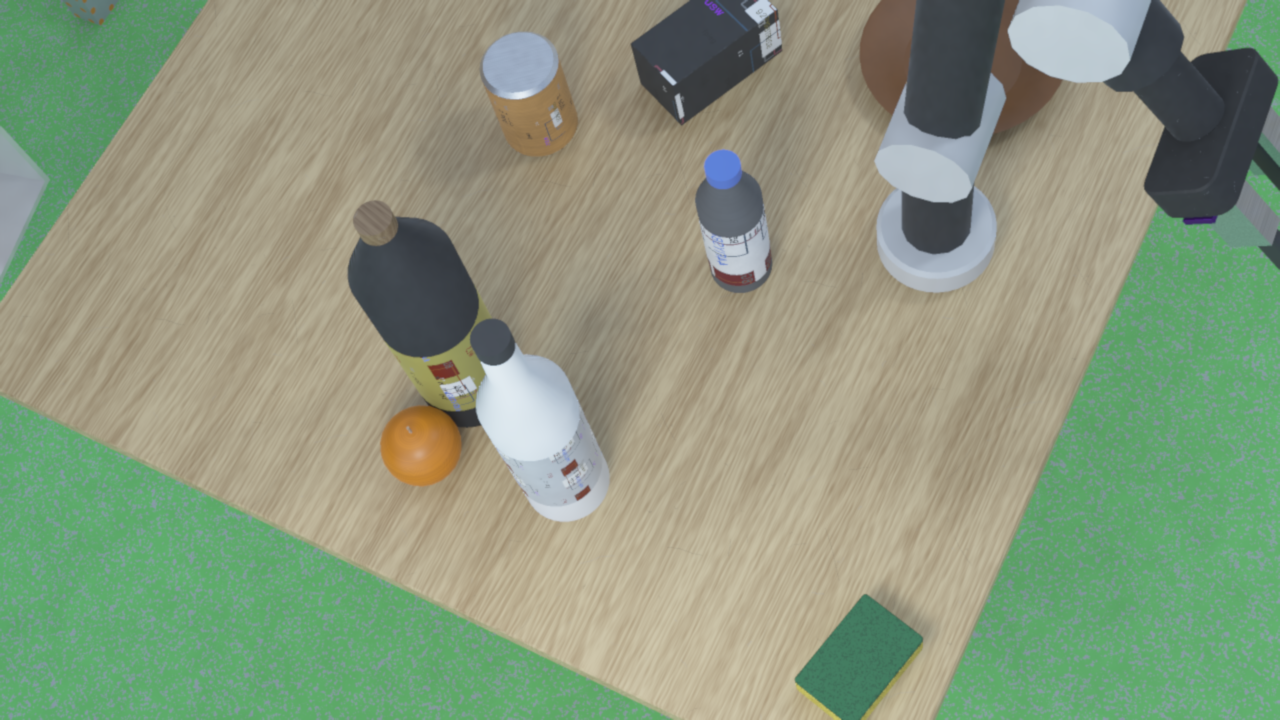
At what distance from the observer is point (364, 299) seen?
1.268 meters

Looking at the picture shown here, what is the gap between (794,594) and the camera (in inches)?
53.93

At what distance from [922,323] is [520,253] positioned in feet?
1.249

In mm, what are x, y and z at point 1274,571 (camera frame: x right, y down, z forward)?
(790, 263, 2036)

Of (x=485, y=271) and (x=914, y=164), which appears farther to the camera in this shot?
(x=485, y=271)

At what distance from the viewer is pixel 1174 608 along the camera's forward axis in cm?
203.5

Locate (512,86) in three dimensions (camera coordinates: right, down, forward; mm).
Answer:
(-116, -249, 1488)

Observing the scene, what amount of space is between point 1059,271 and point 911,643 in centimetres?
37.4

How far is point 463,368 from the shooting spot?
1.372 m

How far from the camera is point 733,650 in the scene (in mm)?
1358

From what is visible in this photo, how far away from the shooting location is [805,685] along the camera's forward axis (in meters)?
1.306

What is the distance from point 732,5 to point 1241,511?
1008 millimetres

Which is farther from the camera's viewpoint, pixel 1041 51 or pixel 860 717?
pixel 860 717

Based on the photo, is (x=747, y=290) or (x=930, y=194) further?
(x=747, y=290)

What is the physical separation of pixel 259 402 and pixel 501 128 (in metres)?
0.347

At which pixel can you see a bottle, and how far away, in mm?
(538, 426), 1248 mm

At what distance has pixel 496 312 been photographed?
1520 mm

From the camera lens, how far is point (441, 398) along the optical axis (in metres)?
1.416
